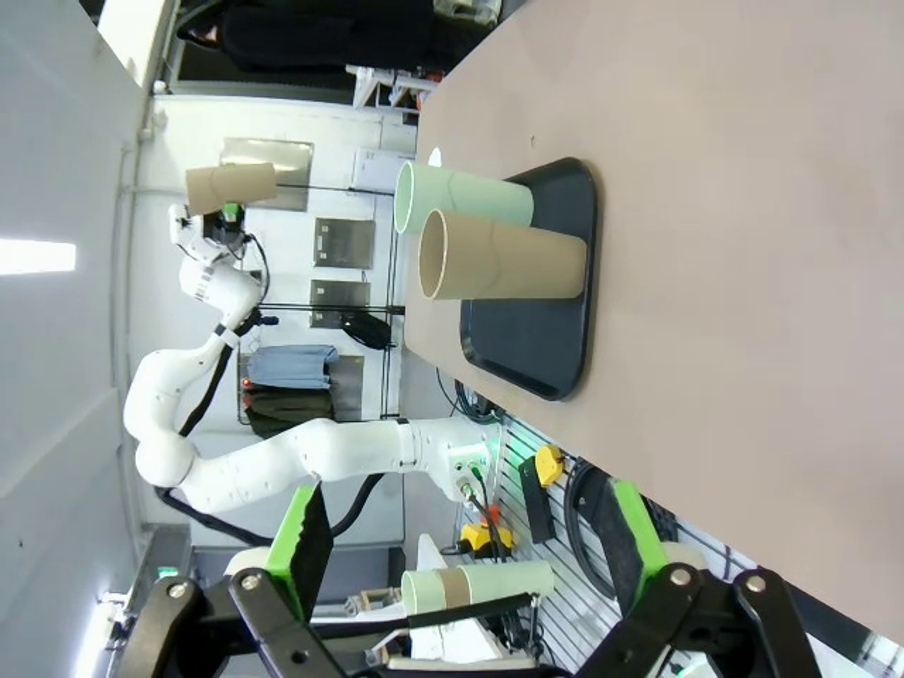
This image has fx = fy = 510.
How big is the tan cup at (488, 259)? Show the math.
True span ≈ 16.3 cm
Endpoints: (420, 252), (583, 269)
Span in pixels = √((583 - 420)² + (269 - 252)²) = 164 px
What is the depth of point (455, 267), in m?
0.436
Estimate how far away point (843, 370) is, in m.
0.240
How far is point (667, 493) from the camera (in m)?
0.384
